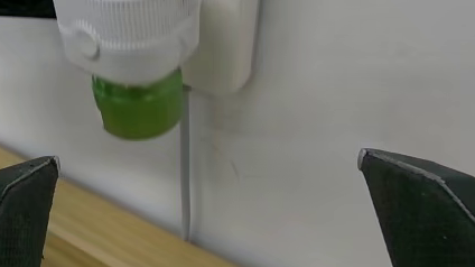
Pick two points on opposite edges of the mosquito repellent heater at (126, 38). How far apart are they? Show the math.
Physical span ~ 6.0 cm
Endpoints: (62, 38), (198, 38)
Span in the image = 198 - 62 = 136 px
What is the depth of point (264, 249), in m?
0.34
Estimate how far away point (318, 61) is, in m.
0.23
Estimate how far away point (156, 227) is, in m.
0.38
